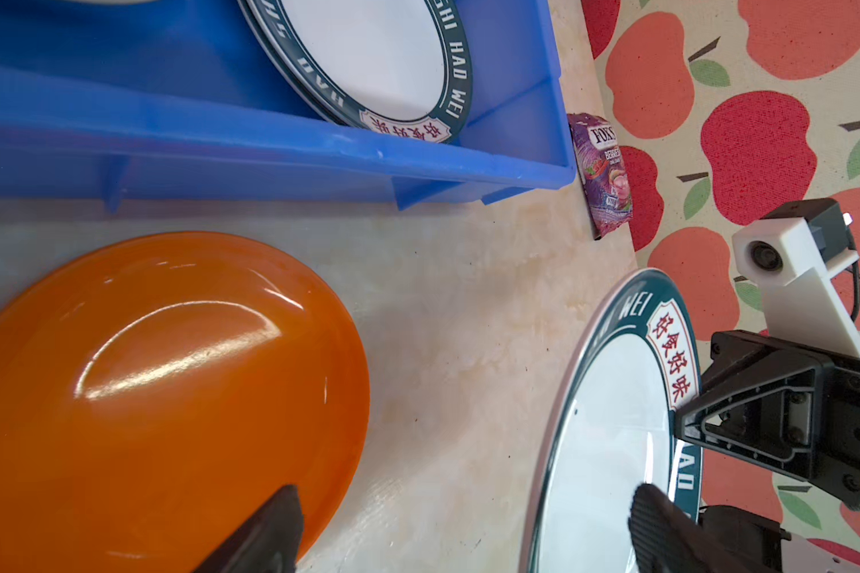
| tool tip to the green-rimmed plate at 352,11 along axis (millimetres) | 248 |
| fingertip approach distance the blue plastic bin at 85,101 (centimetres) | 4 |
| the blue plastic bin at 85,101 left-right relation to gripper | left |
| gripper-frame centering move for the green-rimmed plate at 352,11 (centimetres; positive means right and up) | -7, 12 |
